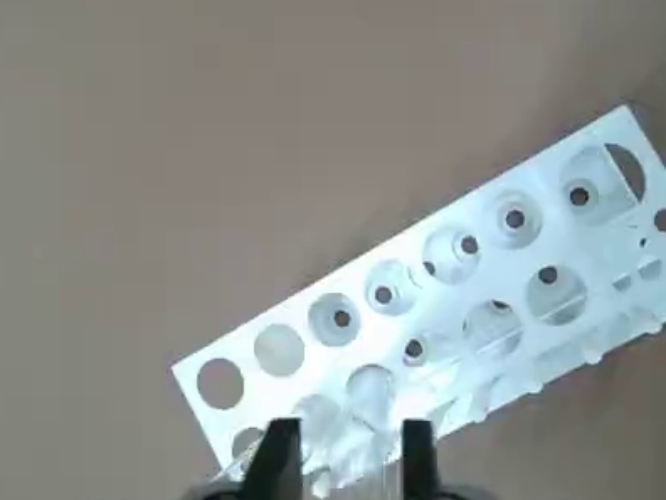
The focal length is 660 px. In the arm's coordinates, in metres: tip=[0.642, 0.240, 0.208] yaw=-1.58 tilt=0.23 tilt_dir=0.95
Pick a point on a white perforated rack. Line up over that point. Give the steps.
White perforated rack: at (451, 293)
Spot straight below the gripper: (423, 368)
Offset right in the image ≈ 0.013 m
Offset up in the image ≈ 0.030 m
Image right, in the arm's axes = (cos(yaw), sin(yaw)) = (cos(-1.58), sin(-1.58)) = (-0.009, -1.000)
Image up, in the arm's axes = (-sin(yaw), cos(yaw)) = (1.000, -0.009)
Move = offset right × image right + offset up × image up = 0.013 × (-0.009, -1.000) + 0.030 × (1.000, -0.009) = (0.030, -0.013) m
New position = tip + move = (0.642, 0.240) + (0.030, -0.013) = (0.672, 0.227) m
Length of the move = √(0.030² + (-0.013)²) = 0.033 m
Lined up to begin with (within 0.02 m)? 0.033 ≥ 0.02, so no
